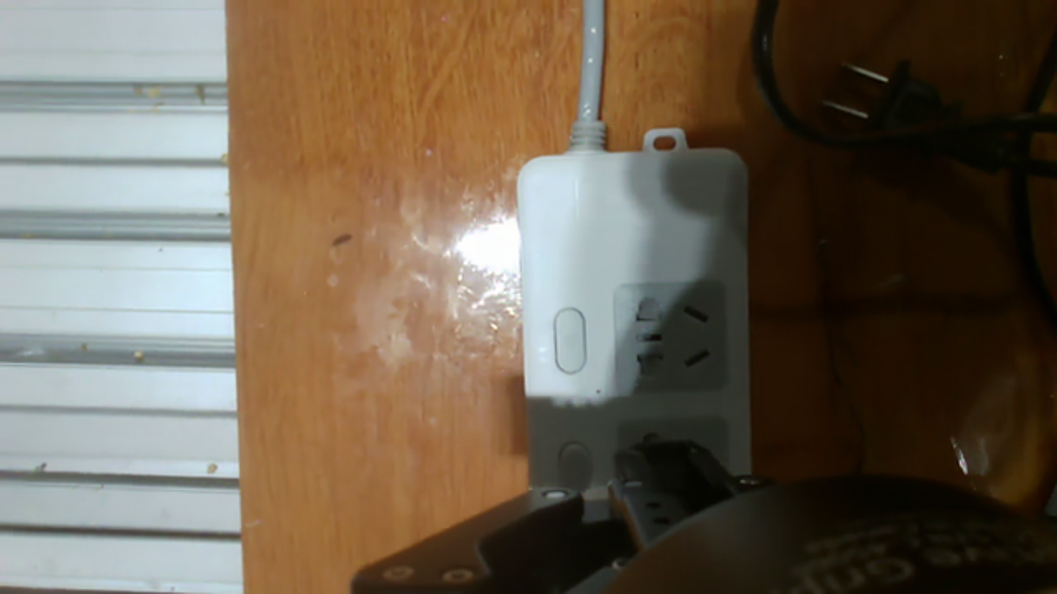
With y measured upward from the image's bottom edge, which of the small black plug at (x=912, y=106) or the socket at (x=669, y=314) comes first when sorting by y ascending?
The socket
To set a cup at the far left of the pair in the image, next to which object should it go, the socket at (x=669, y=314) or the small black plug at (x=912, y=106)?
The socket
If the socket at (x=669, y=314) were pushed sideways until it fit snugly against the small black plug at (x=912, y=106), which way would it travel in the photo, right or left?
Right
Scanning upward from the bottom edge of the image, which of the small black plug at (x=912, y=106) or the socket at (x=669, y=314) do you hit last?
The small black plug
